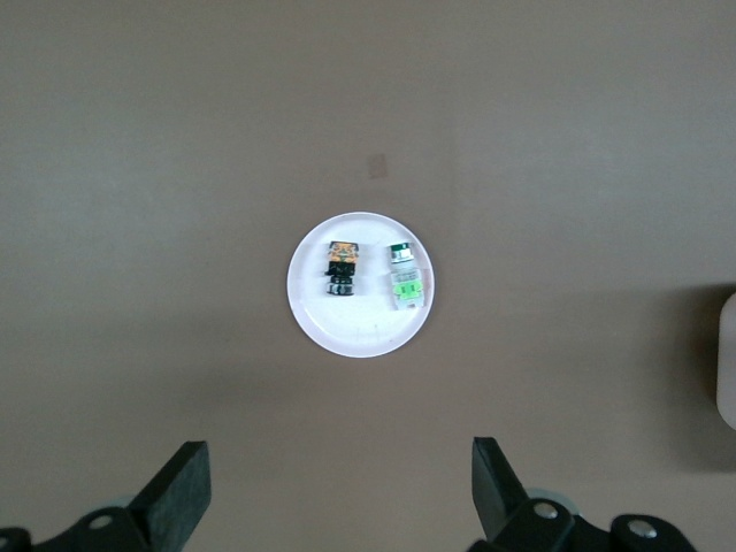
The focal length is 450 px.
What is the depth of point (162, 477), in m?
0.124
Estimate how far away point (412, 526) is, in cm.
61.4
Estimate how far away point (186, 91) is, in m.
0.554
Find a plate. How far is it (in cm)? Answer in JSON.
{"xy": [361, 324], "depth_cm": 58.4}
